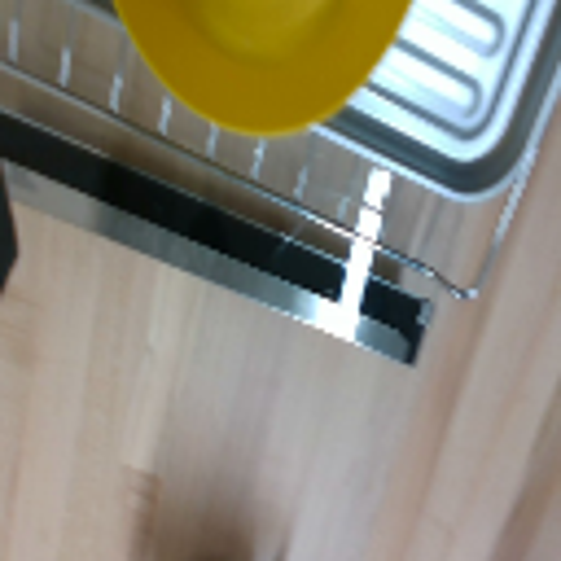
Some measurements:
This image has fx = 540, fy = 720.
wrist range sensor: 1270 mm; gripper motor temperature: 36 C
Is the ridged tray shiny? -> Yes, it's shiny.
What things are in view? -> A yellow dish, a ridged metal tray, a wire rack and a long black and silver strip on a wooden surface are in view.
For this photo, is pixel (x=173, y=76) or pixel (x=67, y=208) closer to the camera? -> Pixel (x=173, y=76) is nearer.
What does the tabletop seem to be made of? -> The tabletop seems to be made of wood.
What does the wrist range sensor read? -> 1270 mm
